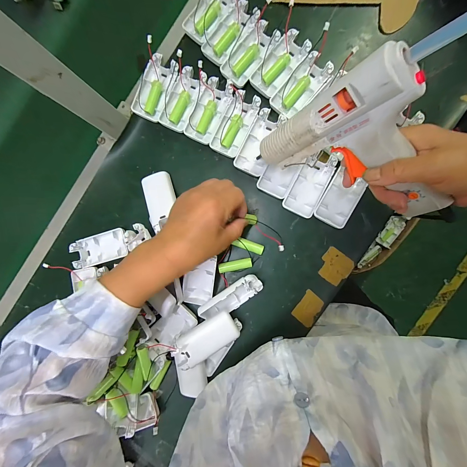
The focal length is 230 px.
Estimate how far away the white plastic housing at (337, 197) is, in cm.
33.0
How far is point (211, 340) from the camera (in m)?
0.32
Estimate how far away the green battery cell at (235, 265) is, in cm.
34.8
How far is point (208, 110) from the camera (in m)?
0.35
